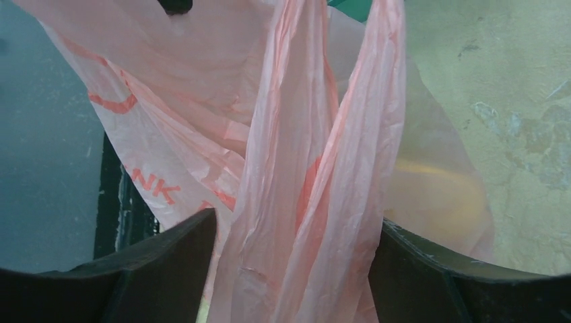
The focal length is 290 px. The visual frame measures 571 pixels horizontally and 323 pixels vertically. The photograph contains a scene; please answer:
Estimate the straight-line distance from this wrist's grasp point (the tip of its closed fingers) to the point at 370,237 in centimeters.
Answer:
5.0

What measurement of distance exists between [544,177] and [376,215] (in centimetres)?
20.6

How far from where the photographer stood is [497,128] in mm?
244

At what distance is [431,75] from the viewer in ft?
0.893

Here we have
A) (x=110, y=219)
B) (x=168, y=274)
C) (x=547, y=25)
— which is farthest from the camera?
(x=110, y=219)

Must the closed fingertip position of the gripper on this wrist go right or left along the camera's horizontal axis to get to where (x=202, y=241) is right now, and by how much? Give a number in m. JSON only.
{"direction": "left", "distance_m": 0.036}

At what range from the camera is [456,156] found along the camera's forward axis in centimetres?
24.8

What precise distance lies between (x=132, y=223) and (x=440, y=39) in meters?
0.421

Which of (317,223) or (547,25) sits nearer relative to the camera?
(317,223)

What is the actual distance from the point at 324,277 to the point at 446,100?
22.6 cm

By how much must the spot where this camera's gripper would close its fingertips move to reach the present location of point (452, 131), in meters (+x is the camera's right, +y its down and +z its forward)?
(0.144, -0.056, 0.107)

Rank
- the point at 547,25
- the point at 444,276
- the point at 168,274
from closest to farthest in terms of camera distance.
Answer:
1. the point at 444,276
2. the point at 168,274
3. the point at 547,25

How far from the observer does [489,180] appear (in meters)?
0.241

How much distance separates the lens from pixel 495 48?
254 mm

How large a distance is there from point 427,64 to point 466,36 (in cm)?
4.0

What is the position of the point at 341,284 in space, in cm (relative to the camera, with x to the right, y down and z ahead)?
(1.9, 4.5, 10.9)

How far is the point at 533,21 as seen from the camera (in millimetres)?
246

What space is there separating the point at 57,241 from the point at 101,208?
0.348 ft

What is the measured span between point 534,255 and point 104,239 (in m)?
0.483

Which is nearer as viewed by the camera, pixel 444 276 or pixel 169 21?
pixel 444 276

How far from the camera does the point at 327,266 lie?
106mm

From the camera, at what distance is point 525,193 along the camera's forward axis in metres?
0.230

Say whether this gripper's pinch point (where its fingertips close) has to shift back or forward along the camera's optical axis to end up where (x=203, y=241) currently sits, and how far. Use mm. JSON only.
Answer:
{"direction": "back", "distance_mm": 23}

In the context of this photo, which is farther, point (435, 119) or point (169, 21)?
point (435, 119)

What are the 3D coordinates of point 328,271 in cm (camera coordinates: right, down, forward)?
(1.4, 3.9, 10.6)

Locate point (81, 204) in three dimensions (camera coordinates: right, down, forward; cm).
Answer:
(-31.6, 5.8, 43.5)

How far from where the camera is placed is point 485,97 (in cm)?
25.1
